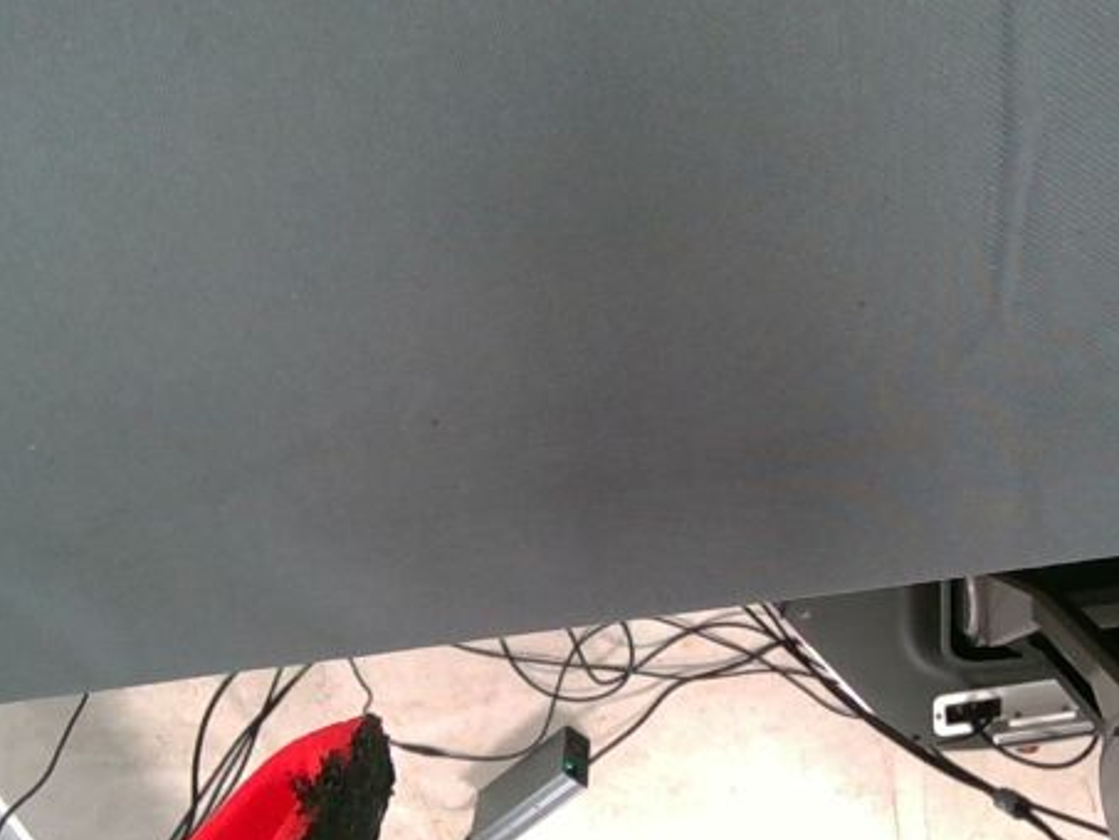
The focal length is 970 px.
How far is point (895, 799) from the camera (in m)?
1.596
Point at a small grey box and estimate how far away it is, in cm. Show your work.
Location: (549, 777)
Opposite edges: (469, 835), (588, 746)
Size in the image = √((588 - 469)² + (835 - 746)²) = 149 px
Real size ≈ 22.6 cm
Depth = focal length · real size / size in the image = 970 · 22.6 / 149 = 147.1 cm
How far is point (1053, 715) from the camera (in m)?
1.016
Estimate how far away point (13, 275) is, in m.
0.191
